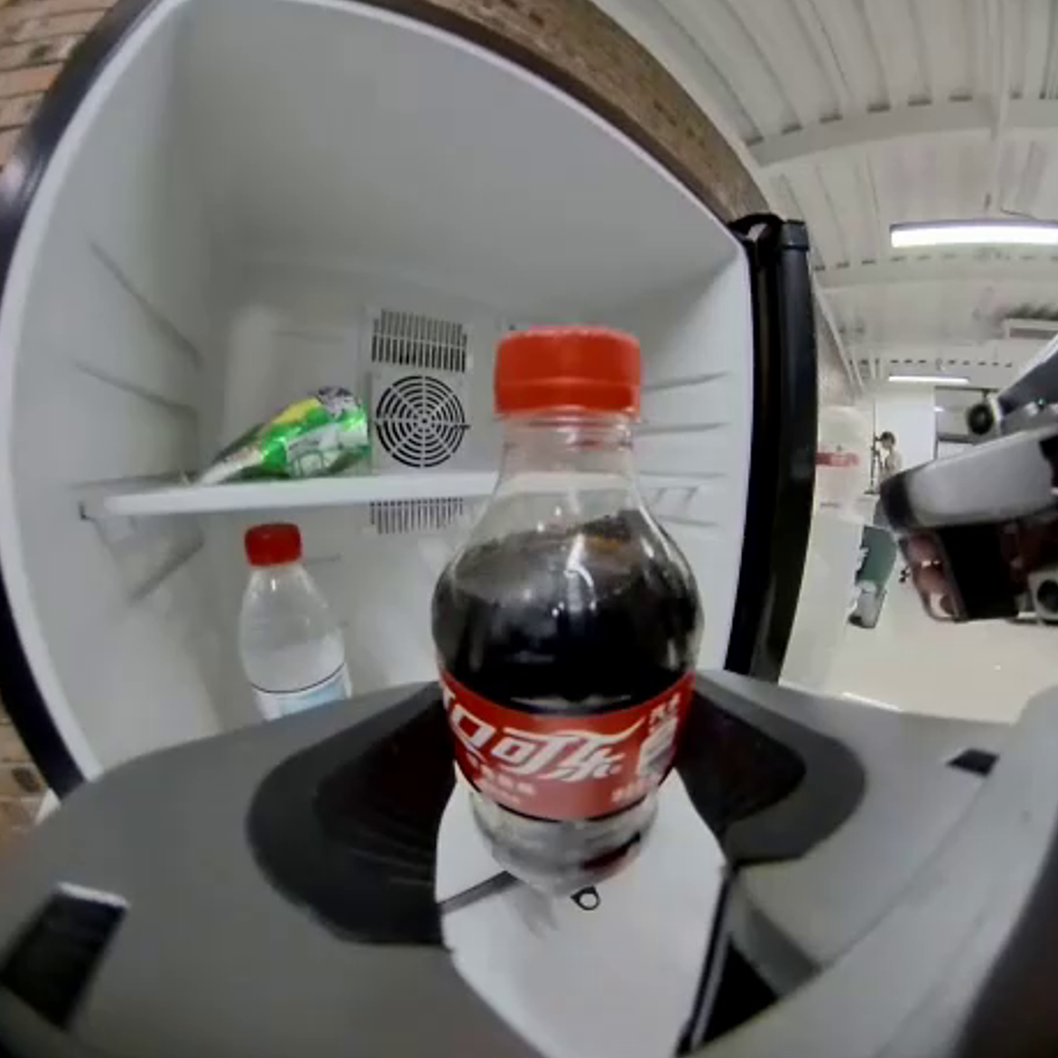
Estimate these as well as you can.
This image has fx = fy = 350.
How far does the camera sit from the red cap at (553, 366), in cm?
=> 7.7
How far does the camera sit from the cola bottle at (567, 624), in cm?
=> 7.0
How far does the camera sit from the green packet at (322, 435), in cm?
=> 15.4
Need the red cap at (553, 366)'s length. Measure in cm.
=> 3.5
